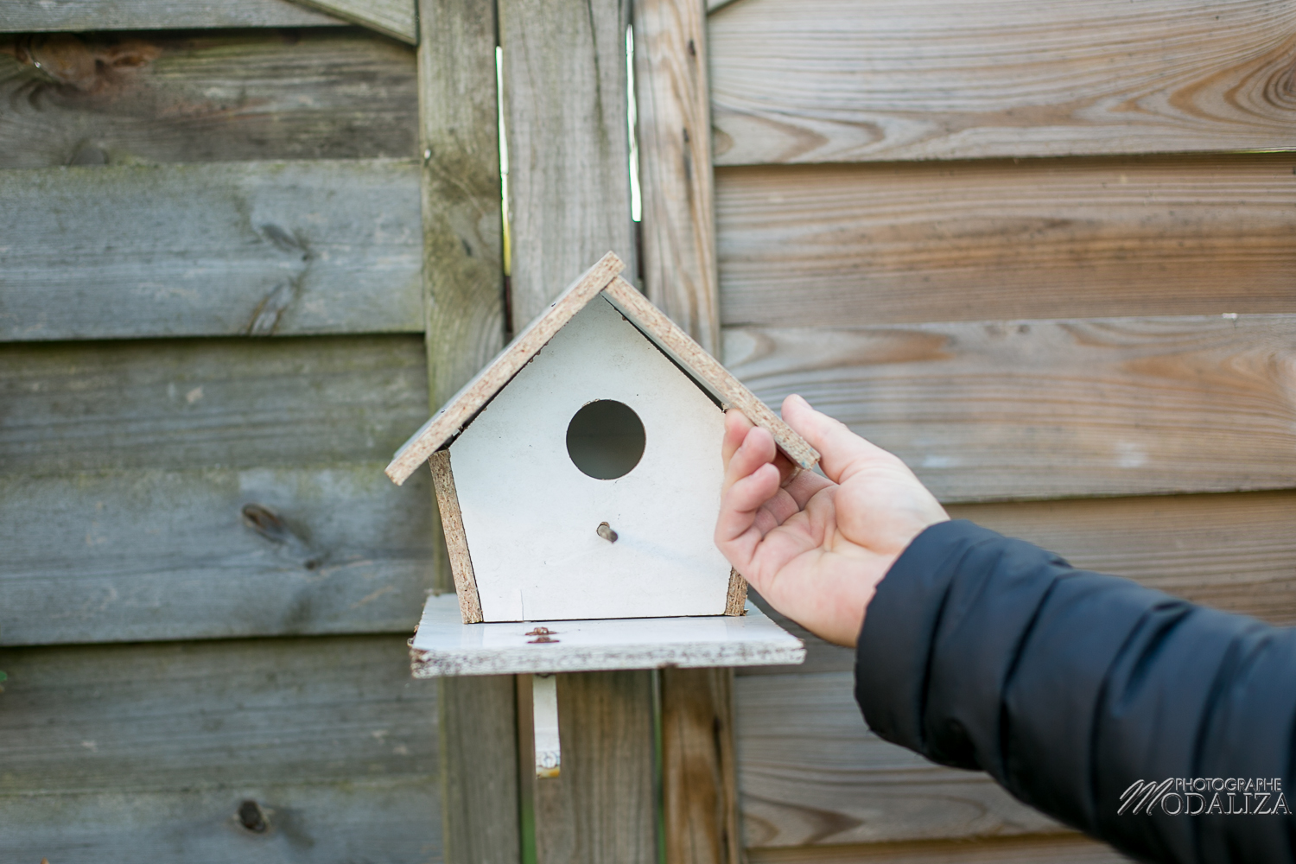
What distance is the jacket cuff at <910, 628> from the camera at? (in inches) ~15.9in
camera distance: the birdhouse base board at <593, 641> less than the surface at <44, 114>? Yes
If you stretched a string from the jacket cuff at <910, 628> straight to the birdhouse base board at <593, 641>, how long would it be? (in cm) ~14.9cm
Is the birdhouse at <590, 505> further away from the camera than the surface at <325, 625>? No
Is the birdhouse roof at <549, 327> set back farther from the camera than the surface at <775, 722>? No
